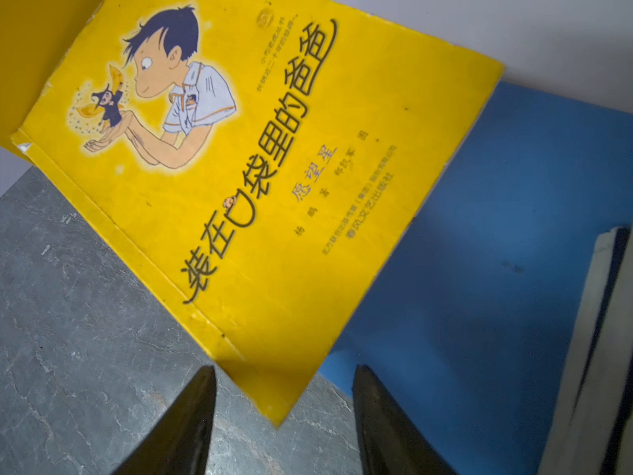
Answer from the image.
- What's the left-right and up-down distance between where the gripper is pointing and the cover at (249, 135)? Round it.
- 1 cm left; 7 cm up
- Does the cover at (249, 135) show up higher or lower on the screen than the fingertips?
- higher
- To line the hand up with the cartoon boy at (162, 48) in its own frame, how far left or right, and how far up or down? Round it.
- 6 cm left; 11 cm up
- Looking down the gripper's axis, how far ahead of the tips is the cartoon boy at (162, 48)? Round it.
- about 10 cm
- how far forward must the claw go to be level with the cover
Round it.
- about 5 cm
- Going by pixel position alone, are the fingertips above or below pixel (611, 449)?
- above
